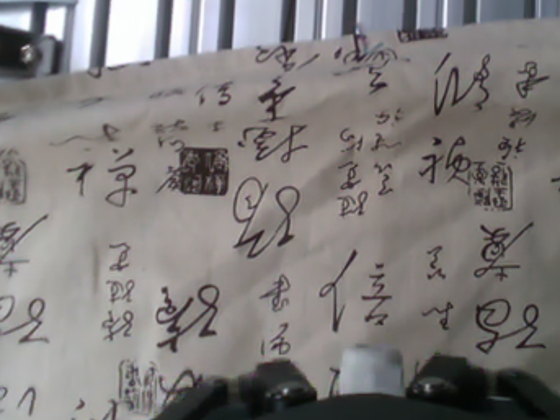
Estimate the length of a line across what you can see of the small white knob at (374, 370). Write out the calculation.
Physical span ≈ 2.4 cm
Endpoints: (340, 369), (402, 371)
Span in pixels = √((402 − 340)² + (371 − 369)²) = 62 px
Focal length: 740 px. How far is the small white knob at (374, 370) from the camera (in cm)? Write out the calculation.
Depth = focal length × physical span ÷ span in pixels = 740 × 2.4 ÷ 62 = 28.6 cm
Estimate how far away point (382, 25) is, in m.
0.478
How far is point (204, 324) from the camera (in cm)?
44.2
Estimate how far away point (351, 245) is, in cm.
45.5
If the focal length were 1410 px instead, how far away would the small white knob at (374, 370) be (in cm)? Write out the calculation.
Depth = focal length × physical span ÷ span in pixels = 1410 × 2.4 ÷ 62 = 54.6 cm
